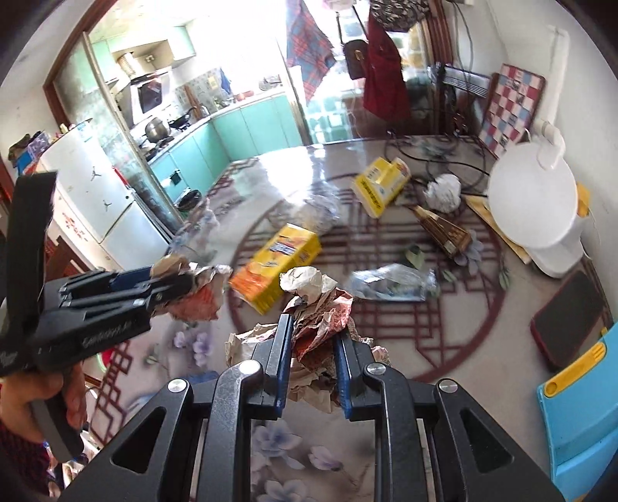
* **the spot at [245, 108] depth:** 2.253 m.
* **the spot at [475, 105]–the spot at [245, 108] distance:** 2.491 m.
* **sensor-to-spot at [306, 360] distance:** 0.104 m.
* **straight-line distance the spot at [501, 351] to the spot at [106, 285]:** 0.402 m.
* **estimated 3D distance, the spot at [337, 461] to the spot at [199, 282]:** 0.217 m.
* **distance camera to the spot at [337, 461]:** 0.171 m.
